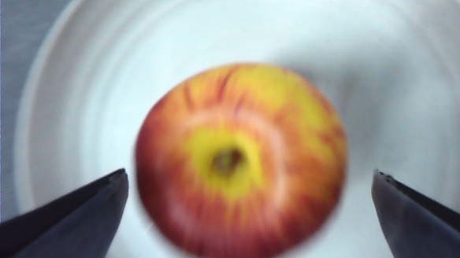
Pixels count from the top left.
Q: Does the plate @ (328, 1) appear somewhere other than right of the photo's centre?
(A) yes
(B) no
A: B
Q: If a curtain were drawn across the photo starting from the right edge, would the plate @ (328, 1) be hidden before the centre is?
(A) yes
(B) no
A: A
